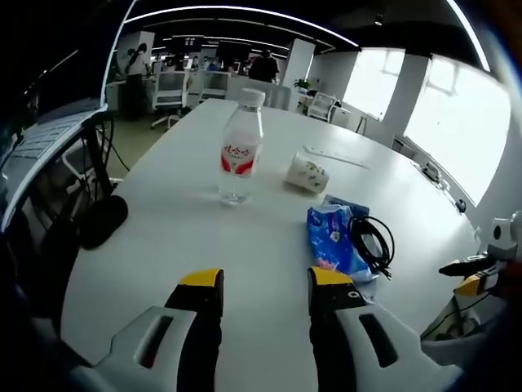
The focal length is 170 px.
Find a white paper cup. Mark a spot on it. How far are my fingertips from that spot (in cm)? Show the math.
Where the fingertips would meet: pixel (262, 261), depth ≈ 12.4 cm
White paper cup: pixel (305, 173), depth ≈ 31.6 cm
Ahead = object depth - fingertip depth = 31.6 - 12.4 = 19.2 cm
Right of the fingertips ≈ 7.6 cm
Down from the fingertips ≈ -9.0 cm
Distance = sqrt(ahead^2 + right^2 + down^2) = sqrt(19.2^2 + 7.6^2 + (-9.0)^2) = 22.5 cm
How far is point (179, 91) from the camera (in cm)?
183.4
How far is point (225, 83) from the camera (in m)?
2.045
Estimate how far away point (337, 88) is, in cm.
406.0
